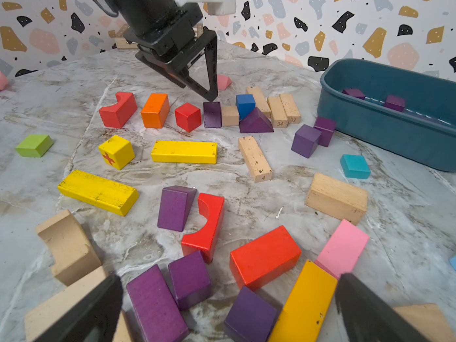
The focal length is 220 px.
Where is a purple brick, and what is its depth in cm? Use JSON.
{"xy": [188, 268], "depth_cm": 18.4}
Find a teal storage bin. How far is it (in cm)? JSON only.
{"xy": [447, 131], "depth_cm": 27.2}
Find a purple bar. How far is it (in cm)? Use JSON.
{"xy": [212, 111], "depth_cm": 36.8}
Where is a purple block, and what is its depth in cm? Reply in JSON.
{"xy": [162, 323], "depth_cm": 17.0}
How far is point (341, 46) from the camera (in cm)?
52.6
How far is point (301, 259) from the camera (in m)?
0.22
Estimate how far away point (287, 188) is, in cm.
28.6
